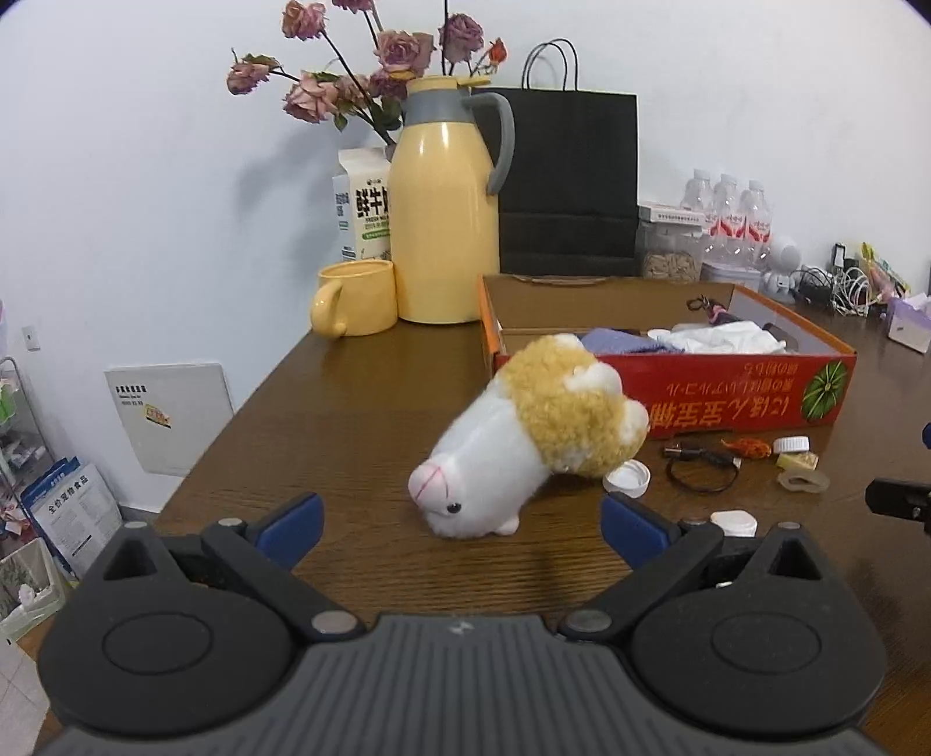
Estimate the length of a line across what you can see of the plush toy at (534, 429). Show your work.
Physical size ≈ 11.1 cm
Endpoints: (417, 504), (618, 376)
Size in the image = √((618 - 417)² + (504 - 376)²) = 238 px
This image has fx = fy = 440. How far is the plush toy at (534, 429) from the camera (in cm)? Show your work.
Depth = focal length · physical size / size in the image = 440 · 11.1 / 238 = 20.5 cm
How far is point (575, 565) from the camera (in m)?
0.204
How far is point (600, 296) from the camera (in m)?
0.471
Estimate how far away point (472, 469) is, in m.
0.198
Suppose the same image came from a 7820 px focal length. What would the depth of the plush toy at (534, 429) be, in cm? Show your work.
Depth = focal length · physical size / size in the image = 7820 · 11.1 / 238 = 364.7 cm
